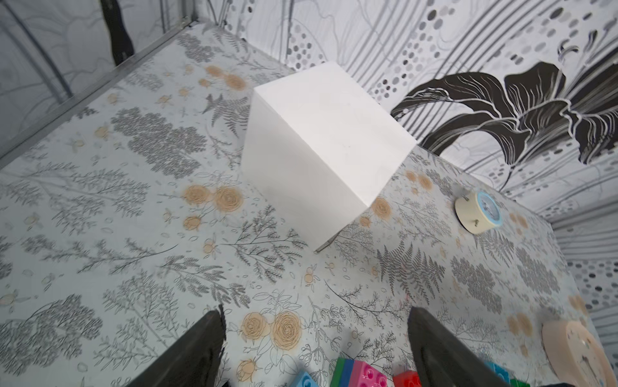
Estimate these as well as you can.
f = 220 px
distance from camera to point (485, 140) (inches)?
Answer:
I'd say 22.7 in.
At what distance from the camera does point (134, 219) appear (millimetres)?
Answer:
Depth: 259 mm.
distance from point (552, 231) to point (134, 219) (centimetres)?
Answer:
Best guess: 104.7 cm.
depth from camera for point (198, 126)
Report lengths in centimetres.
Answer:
Maybe 34.8 cm.
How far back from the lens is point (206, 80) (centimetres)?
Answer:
It's about 39.6 cm away.
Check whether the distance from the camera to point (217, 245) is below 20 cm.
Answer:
No.
